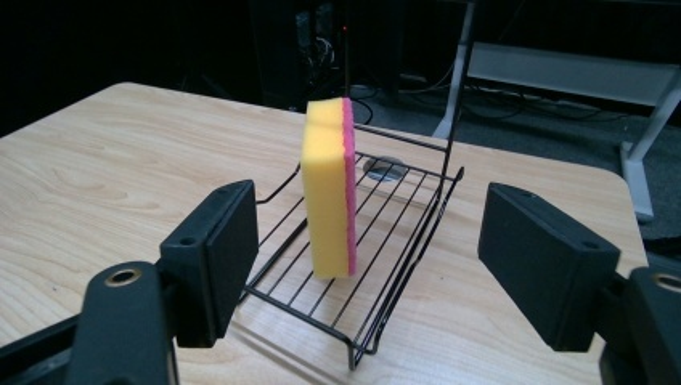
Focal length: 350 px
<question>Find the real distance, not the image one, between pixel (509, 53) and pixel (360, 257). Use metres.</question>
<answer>1.436 m</answer>
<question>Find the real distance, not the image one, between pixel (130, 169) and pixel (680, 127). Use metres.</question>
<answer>2.213 m</answer>
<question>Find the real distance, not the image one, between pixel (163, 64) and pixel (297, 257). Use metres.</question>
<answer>1.414 m</answer>
